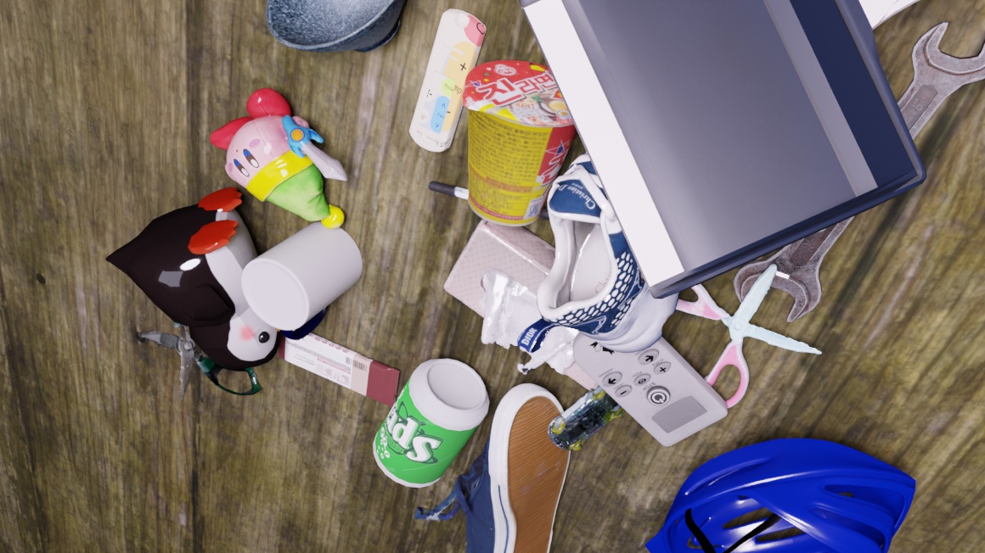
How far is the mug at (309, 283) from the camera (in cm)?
80.5
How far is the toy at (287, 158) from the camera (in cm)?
76.1
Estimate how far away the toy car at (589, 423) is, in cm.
77.8
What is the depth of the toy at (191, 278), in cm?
83.5
